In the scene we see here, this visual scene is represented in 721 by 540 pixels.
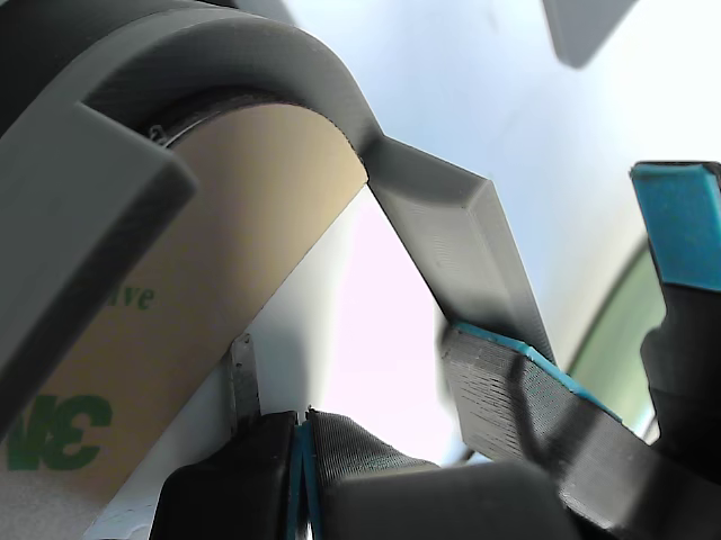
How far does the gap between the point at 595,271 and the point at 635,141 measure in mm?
91

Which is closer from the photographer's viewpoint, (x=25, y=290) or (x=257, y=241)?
(x=25, y=290)

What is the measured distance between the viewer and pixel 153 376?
100 millimetres

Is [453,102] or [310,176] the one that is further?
[453,102]

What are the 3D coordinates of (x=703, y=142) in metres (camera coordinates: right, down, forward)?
(0.261, -0.116, 0.552)

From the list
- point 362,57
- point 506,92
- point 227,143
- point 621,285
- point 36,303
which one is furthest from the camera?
point 621,285

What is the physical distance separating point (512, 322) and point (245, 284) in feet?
0.184

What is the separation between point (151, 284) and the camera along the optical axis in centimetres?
9.2

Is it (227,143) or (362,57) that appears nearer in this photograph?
(227,143)

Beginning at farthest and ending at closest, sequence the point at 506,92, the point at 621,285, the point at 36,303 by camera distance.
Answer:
the point at 621,285 > the point at 506,92 > the point at 36,303

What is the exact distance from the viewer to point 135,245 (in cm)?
7.0

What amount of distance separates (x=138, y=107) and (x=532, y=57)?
0.266m

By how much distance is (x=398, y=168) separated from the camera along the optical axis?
0.118 metres

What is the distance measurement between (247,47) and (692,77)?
0.465 meters

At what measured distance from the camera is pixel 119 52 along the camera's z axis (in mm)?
85

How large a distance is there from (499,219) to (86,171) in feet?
0.220

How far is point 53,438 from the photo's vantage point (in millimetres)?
89

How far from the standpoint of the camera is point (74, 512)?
98 millimetres

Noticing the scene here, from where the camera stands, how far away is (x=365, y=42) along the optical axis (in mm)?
245

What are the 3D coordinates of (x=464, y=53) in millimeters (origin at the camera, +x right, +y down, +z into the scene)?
(35, -90, 285)

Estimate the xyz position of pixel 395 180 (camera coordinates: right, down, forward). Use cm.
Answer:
(0.3, -1.6, 11.7)

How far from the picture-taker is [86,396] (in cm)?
9.1
